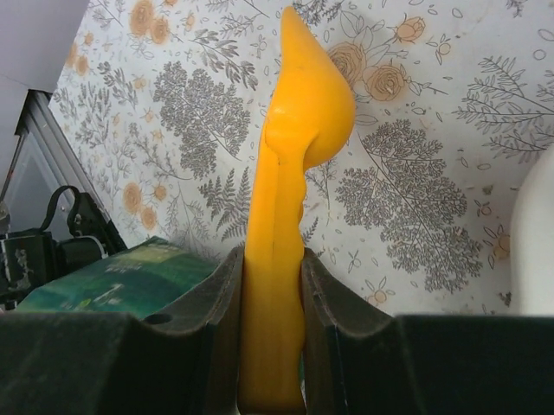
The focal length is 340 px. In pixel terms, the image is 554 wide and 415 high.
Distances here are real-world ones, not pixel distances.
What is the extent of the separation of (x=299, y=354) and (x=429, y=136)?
7.68 inches

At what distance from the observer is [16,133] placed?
0.600 m

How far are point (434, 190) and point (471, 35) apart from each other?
107 millimetres

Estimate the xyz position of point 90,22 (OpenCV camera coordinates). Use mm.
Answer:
(-260, -264, 468)

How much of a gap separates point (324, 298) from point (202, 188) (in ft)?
0.976

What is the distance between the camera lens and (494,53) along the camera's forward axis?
0.719 ft

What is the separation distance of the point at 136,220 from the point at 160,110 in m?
0.141

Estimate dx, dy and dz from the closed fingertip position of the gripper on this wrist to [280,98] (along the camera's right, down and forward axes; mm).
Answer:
(3, -72, 11)

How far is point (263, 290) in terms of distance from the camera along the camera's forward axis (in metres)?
0.119

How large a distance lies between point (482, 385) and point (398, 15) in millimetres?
282

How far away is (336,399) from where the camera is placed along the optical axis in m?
0.062

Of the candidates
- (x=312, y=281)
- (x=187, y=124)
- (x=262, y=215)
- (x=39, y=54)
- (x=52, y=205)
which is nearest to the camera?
(x=312, y=281)

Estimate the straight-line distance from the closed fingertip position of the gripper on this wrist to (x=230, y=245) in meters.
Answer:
0.206

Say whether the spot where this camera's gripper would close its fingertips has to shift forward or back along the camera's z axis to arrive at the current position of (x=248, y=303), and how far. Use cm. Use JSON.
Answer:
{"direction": "back", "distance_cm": 3.2}

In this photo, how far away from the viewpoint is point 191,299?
0.289 feet

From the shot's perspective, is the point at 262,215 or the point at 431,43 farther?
the point at 431,43

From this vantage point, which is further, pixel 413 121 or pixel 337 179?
pixel 337 179

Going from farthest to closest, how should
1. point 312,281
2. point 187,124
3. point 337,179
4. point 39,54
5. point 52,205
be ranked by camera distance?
point 39,54 > point 52,205 > point 187,124 > point 337,179 > point 312,281

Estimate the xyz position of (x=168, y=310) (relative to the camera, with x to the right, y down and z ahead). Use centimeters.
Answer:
(-2.6, 2.4, 8.1)

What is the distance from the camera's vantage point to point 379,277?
26.8 centimetres

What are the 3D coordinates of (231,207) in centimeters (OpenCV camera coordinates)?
(-4.6, -0.3, 34.6)

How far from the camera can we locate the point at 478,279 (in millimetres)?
231

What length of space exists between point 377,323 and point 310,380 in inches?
1.32

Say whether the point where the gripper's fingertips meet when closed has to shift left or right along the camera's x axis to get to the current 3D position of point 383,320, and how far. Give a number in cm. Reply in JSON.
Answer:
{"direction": "right", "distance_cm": 2.4}

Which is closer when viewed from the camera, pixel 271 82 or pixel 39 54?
pixel 271 82

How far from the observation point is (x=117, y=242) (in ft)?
1.513

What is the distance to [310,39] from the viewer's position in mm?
182
